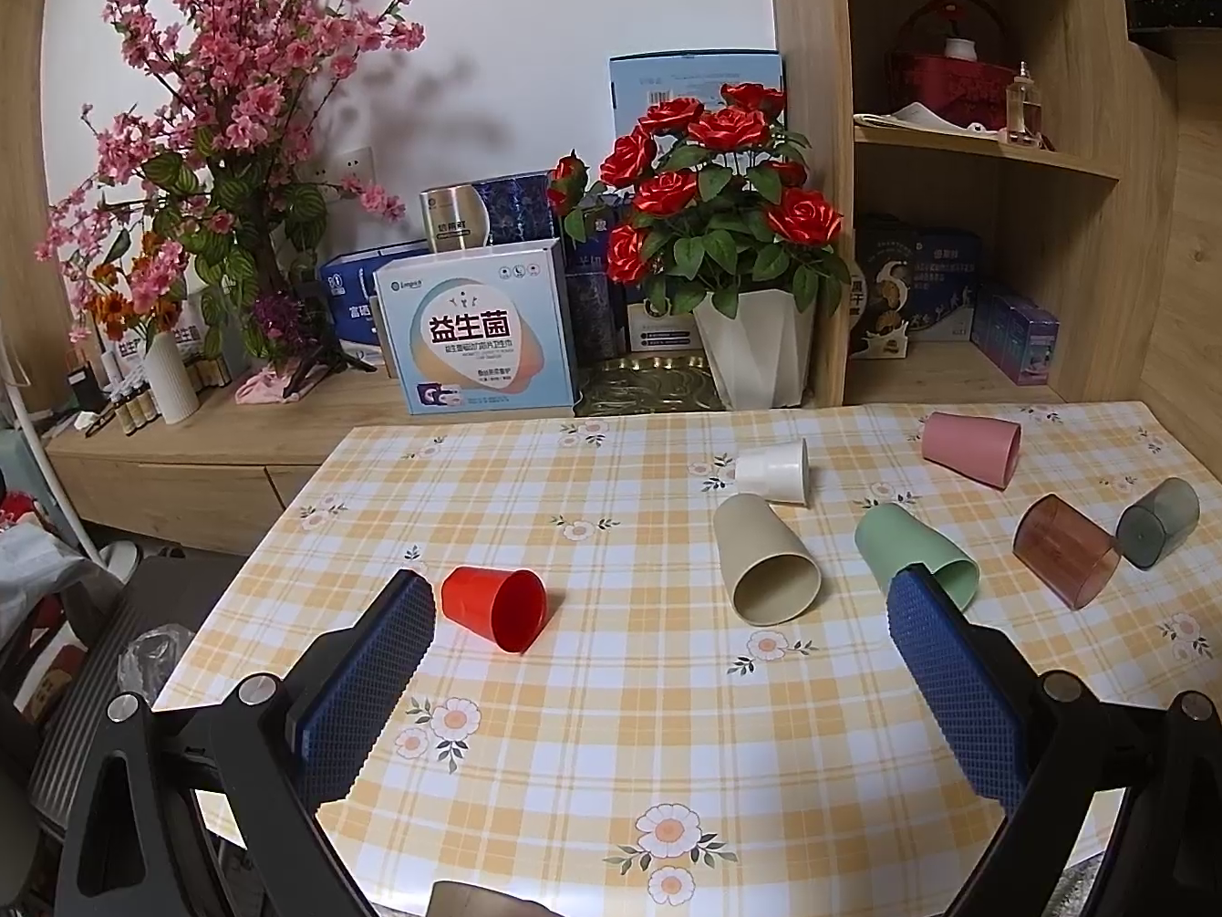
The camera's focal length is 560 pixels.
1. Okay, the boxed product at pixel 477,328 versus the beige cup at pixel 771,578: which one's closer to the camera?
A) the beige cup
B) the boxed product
A) the beige cup
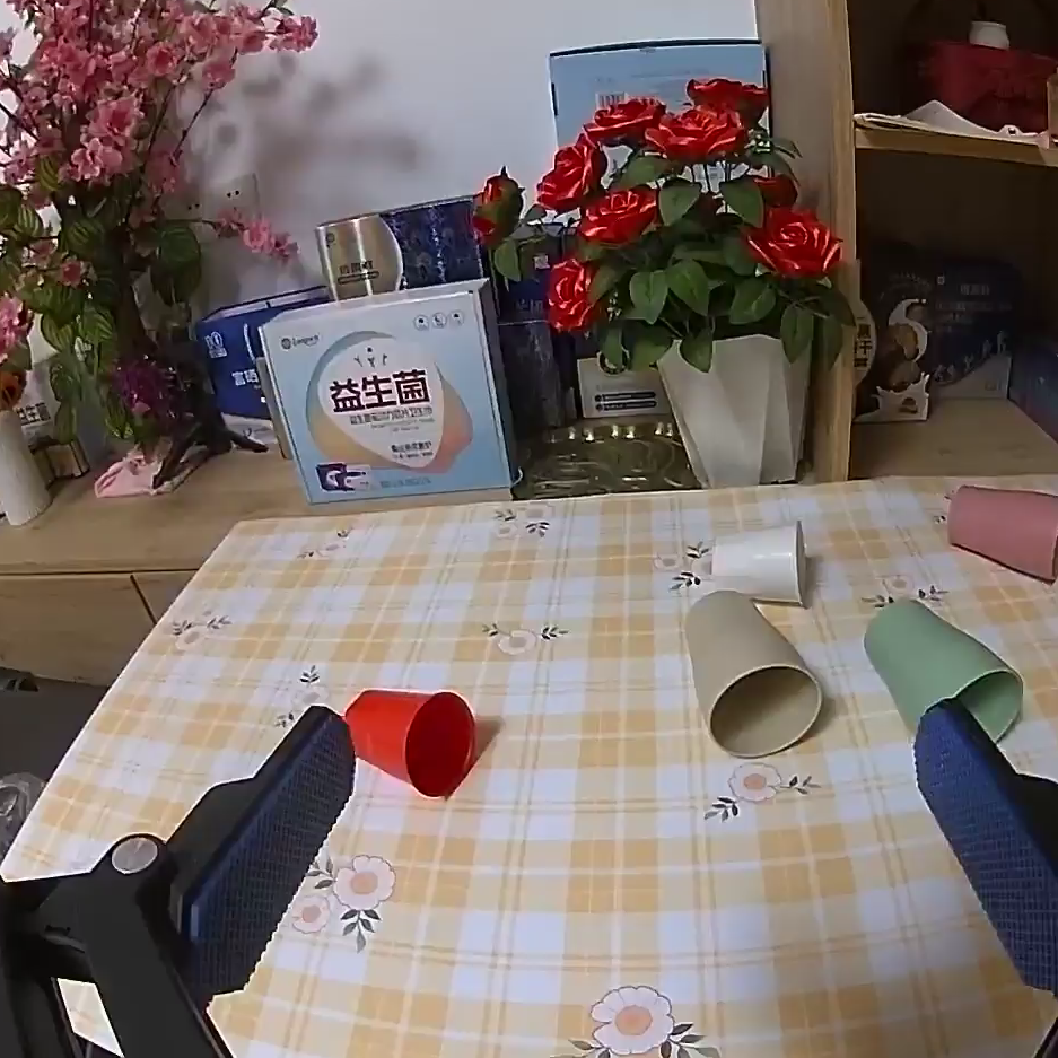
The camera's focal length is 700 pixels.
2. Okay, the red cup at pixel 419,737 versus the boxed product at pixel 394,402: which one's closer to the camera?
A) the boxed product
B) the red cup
B) the red cup
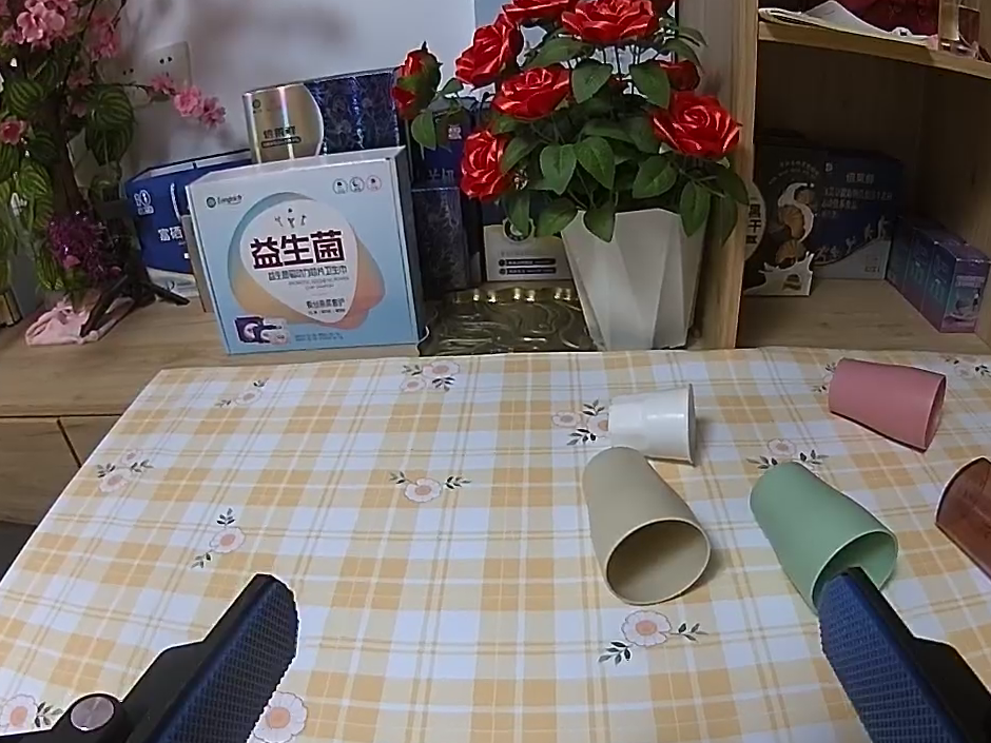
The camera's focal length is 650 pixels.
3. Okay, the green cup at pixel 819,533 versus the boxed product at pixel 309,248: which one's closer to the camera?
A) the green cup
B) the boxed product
A) the green cup
